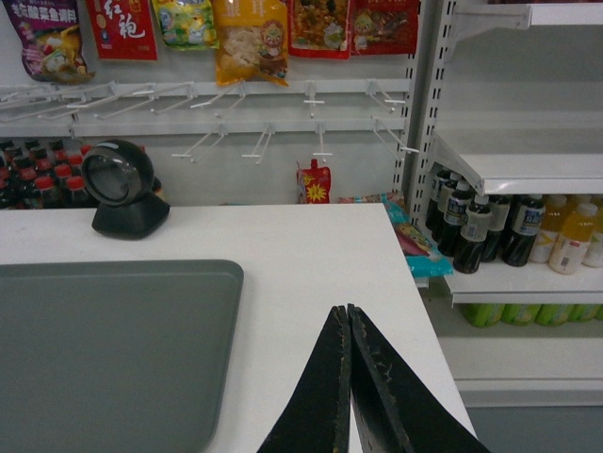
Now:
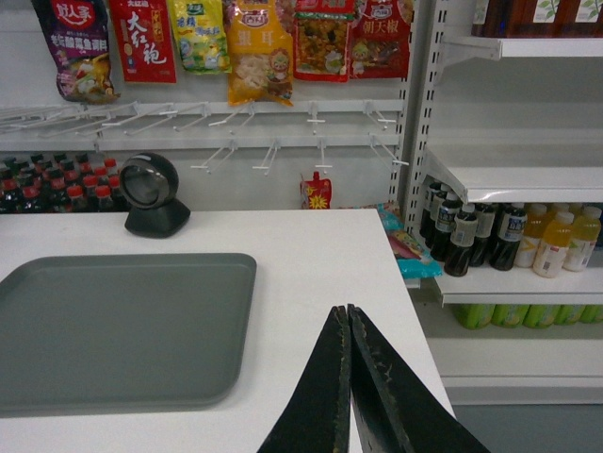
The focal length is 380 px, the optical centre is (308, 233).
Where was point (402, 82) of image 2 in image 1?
[409, 59]
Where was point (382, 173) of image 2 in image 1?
[386, 160]
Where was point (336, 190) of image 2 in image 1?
[336, 179]
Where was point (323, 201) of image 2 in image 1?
[322, 191]
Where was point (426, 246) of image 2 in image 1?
[433, 240]
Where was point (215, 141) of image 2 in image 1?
[202, 125]
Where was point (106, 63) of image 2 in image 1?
[77, 37]
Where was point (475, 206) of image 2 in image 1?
[489, 197]
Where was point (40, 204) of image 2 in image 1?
[8, 196]
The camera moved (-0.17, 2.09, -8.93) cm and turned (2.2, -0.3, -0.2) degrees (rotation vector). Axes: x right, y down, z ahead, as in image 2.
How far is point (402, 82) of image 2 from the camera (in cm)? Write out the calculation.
Same point in image 1: (409, 59)
Lens distortion: small
Without the rotation = (409, 59) rotated by (-2.2, 0.3, 0.2) degrees = (410, 76)
Shift in x = 410 - 402 = 8 px, too small to triangulate
Depth by eye ~ 104.9 cm
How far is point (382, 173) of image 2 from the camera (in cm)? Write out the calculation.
Same point in image 1: (386, 160)
Lens distortion: small
Without the rotation = (386, 160) rotated by (-2.2, 0.3, 0.2) degrees = (388, 175)
Shift in x = 388 - 382 = 6 px, too small to triangulate
Depth by eye ~ 118.1 cm
